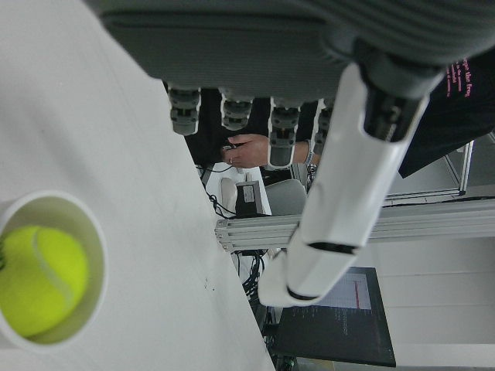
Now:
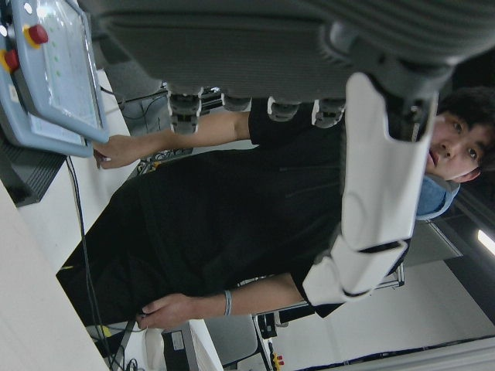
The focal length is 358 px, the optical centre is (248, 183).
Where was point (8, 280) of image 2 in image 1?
[123, 57]
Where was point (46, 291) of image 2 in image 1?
[152, 85]
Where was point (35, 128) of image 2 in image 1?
out of view
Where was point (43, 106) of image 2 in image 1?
out of view
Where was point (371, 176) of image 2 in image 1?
moved
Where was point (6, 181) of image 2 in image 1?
out of view
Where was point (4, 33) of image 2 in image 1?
out of view
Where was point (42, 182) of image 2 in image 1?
out of view
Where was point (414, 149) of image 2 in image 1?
moved
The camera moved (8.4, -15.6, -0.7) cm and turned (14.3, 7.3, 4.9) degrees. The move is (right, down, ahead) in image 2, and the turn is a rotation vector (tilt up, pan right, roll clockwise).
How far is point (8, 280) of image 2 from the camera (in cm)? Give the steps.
Same point in image 1: (123, 57)
Lens distortion: small
Without the rotation = (123, 57) rotated by (-14.3, -7.3, -4.9) degrees = (70, 160)
Shift in y = 160 - 280 = -120 px
Pixels from centre = 160 - 183 = -23 px
Depth = (focal length · move down - pixels from centre · move ahead) / shift = (358 · (-15.6) - (-23) · (-0.7)) / (-120) = (-5584.8 - 16.1) / (-120) = -5600.9 / (-120) = 46.7 cm
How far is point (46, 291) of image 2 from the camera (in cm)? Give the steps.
Same point in image 1: (152, 85)
Lens distortion: small
Without the rotation = (152, 85) rotated by (-14.3, -7.3, -4.9) degrees = (101, 185)
Shift in y = 185 - 291 = -106 px
Pixels from centre = 185 - 183 = 2 px
Depth = (focal length · move down - pixels from centre · move ahead) / shift = (358 · (-15.6) - 2 · (-0.7)) / (-106) = (-5584.8 - (-1.4)) / (-106) = -5583.4 / (-106) = 52.7 cm
